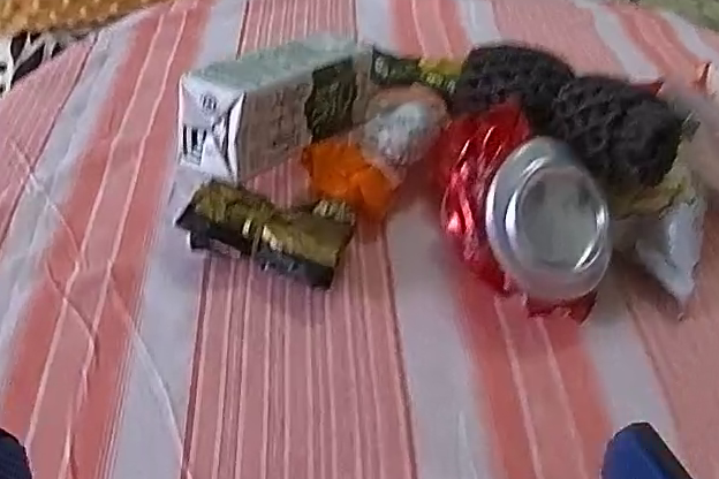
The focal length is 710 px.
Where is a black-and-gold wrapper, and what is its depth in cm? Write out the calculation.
Location: (267, 229)
Edges: (189, 201), (344, 254)
Size in pixels = sqrt((344 - 189)^2 + (254 - 201)^2) = 164 px
Physical size: about 7.2 cm
Depth = focal length * physical size / size in pixels = 710 * 7.2 / 164 = 31.2 cm
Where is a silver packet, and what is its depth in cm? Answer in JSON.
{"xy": [670, 238], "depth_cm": 30.0}
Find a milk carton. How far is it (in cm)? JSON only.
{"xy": [267, 108], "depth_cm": 32.4}
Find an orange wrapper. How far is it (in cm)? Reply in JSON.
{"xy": [346, 176], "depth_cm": 33.9}
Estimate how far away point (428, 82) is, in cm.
41.2
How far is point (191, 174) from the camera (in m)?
0.374
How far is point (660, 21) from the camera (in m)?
0.543
